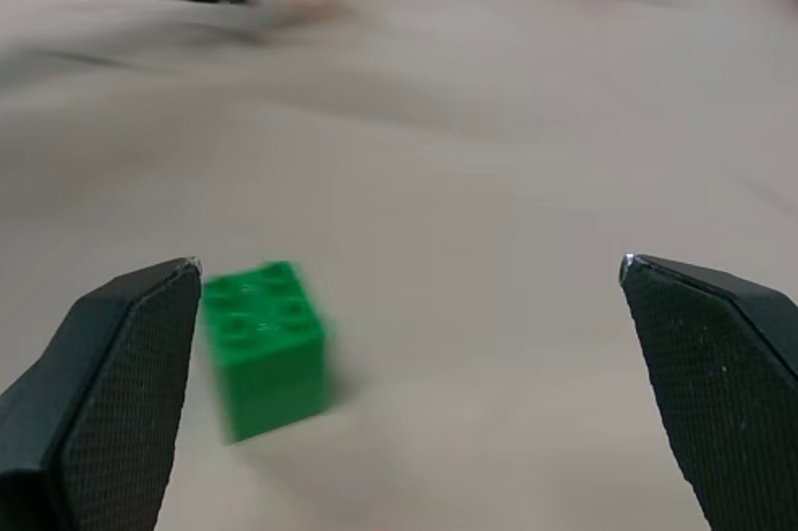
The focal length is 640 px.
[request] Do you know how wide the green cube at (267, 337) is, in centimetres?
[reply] 3.1 cm
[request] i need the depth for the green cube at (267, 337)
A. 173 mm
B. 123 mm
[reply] A.
